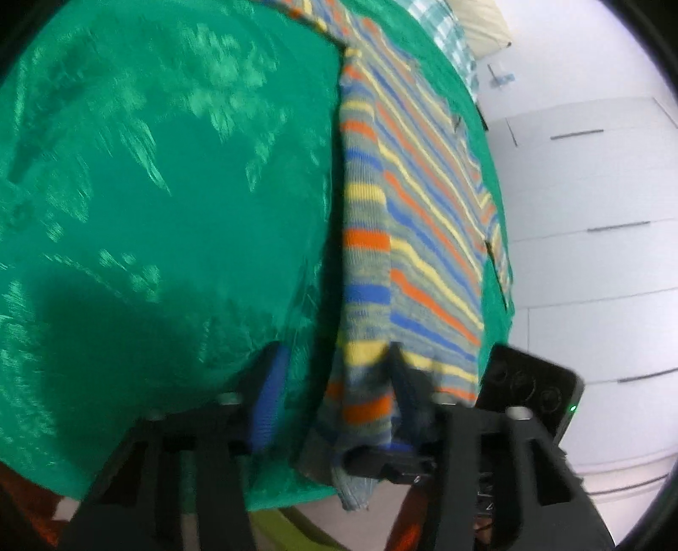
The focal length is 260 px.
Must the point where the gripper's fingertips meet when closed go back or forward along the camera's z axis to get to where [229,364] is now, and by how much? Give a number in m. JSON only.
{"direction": "back", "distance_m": 0.024}

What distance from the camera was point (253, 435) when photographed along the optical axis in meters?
0.070

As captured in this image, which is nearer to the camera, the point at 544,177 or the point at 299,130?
the point at 299,130

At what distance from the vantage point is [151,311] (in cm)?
8.4

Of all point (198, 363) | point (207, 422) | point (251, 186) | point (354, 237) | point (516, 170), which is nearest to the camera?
point (207, 422)

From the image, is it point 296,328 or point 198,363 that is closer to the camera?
point 198,363

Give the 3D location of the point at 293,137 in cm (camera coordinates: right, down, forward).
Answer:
(-2.5, -8.8, 14.3)

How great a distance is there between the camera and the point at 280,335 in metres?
0.127

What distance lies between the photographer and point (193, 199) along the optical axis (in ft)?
0.327

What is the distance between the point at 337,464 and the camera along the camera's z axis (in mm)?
108

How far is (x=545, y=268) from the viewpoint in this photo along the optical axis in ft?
3.418

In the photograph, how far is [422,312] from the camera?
212 millimetres

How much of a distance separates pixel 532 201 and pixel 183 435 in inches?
69.24

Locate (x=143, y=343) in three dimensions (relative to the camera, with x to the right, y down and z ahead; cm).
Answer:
(-7.4, 2.5, 8.0)

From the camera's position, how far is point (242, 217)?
4.61 inches

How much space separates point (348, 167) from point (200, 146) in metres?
0.093

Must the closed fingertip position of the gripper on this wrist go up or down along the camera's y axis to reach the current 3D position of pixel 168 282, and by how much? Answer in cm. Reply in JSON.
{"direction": "up", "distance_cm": 3.3}

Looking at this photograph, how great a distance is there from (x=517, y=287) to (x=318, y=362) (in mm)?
1396

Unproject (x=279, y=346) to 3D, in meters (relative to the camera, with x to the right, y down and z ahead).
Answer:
(-0.025, 0.030, 0.114)

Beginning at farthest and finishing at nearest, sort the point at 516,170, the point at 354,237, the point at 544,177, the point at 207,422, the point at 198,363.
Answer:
the point at 516,170
the point at 544,177
the point at 354,237
the point at 198,363
the point at 207,422

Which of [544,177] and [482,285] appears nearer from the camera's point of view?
[482,285]

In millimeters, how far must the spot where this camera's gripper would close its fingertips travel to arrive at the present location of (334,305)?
32

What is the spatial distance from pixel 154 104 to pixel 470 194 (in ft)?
1.502

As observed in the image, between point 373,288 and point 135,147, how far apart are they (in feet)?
0.451

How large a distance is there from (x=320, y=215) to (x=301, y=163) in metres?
0.034

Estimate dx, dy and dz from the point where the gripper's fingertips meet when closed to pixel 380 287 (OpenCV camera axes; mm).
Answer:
(25, -31, 9)

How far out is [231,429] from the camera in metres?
0.068
